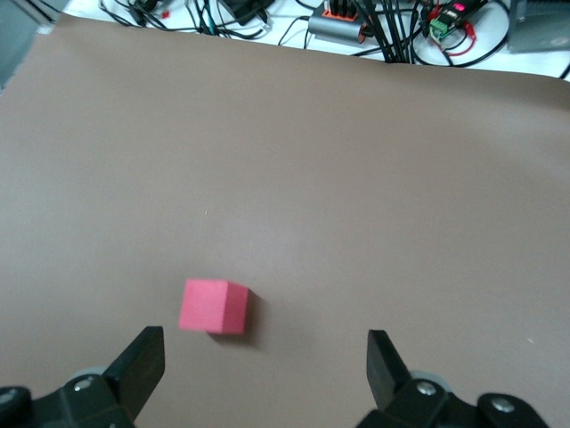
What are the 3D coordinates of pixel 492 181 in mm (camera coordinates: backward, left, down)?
(-408, -243, -43)

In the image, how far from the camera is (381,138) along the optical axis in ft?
1.547

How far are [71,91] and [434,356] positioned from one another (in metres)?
0.841

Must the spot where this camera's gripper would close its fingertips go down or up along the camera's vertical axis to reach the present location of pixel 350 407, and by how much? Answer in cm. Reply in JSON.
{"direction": "down", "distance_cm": 14.8}

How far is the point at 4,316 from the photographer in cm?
59.5

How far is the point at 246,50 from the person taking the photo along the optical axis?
611mm

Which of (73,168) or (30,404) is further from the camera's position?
(73,168)

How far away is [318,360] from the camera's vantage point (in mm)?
407

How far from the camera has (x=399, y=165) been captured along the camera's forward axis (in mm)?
451

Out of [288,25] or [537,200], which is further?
[288,25]

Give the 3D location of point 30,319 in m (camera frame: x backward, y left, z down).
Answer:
(-0.572, 0.430, 0.170)

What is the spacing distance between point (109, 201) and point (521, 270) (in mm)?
614

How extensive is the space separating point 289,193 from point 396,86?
8.53 inches

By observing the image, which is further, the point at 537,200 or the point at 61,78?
the point at 61,78

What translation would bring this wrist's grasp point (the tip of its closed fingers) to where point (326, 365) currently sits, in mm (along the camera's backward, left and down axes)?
(-238, -55, 110)

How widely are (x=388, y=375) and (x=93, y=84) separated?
2.701 feet

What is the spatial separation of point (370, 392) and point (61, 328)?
482 mm

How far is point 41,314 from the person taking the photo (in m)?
0.569

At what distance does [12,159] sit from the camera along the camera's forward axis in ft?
2.397

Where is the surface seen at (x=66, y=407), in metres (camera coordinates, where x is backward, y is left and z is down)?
(-0.094, 0.061, 0.052)

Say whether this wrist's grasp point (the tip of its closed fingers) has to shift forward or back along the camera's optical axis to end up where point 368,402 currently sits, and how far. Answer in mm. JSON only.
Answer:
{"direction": "forward", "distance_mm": 212}

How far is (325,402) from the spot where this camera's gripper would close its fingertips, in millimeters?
275

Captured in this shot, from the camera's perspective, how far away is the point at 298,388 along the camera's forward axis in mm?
404

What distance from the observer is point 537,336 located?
34.7cm

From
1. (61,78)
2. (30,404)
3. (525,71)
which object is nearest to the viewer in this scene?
(30,404)

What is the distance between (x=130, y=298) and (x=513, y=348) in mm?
500

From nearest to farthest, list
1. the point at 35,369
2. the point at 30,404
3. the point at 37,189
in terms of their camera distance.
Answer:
1. the point at 30,404
2. the point at 35,369
3. the point at 37,189
